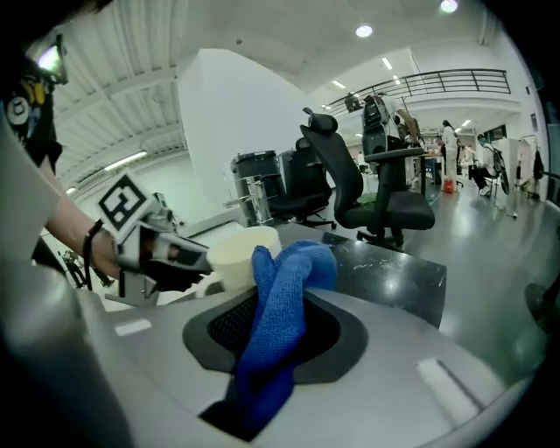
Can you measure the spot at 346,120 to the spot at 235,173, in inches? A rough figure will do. Roughly 216 inches.
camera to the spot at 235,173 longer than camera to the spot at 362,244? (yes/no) yes
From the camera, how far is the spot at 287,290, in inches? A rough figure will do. The spot at 287,290 sits about 3 inches away.
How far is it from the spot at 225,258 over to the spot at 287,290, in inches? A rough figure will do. It comes to 3 inches.
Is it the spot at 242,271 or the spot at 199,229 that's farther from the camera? The spot at 199,229 lies farther out.
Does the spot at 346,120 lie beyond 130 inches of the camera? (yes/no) yes
